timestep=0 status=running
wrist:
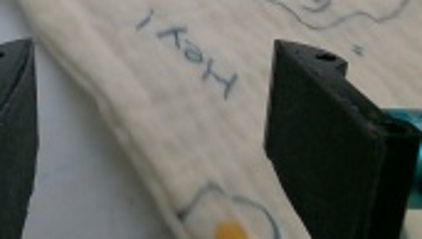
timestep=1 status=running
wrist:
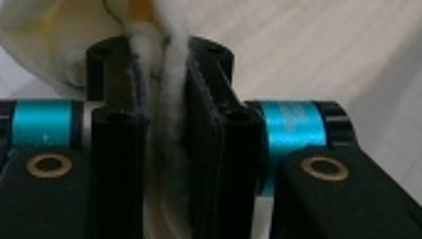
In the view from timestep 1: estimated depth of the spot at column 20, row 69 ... 19.8 centimeters
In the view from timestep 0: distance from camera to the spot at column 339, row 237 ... 8.6 centimeters
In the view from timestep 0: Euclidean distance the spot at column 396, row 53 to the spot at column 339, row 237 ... 11.1 centimeters
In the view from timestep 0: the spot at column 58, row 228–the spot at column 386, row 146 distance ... 7.8 centimeters
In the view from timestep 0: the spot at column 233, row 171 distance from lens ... 14.4 centimeters
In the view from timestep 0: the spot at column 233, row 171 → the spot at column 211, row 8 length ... 5.5 centimeters
